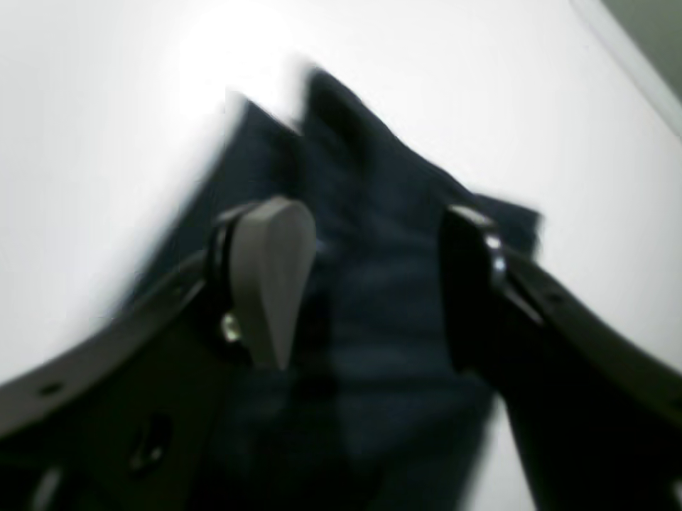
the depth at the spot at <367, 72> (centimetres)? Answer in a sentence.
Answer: In this image, the depth of the spot at <367, 72> is roughly 26.3 centimetres.
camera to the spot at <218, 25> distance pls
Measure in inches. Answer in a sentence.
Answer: The camera is separated from the spot at <218, 25> by 8.9 inches.
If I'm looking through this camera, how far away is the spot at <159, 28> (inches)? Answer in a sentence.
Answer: The range from the camera to the spot at <159, 28> is 8.4 inches.
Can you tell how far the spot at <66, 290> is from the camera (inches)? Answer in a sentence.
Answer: The spot at <66, 290> is at a depth of 7.0 inches.
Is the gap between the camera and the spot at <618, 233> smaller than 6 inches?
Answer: No.
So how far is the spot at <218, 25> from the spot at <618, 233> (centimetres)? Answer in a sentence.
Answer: The segment joining the spot at <218, 25> and the spot at <618, 233> has a length of 39.4 centimetres.
